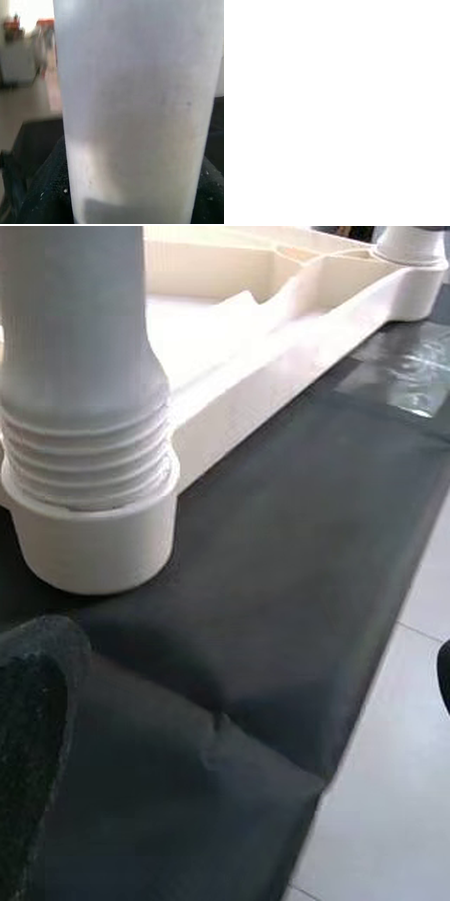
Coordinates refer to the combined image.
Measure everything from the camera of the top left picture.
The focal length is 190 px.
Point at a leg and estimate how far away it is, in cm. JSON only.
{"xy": [140, 108], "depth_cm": 5.4}
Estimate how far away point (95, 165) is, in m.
0.06
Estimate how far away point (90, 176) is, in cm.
5.6
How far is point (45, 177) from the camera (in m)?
0.06
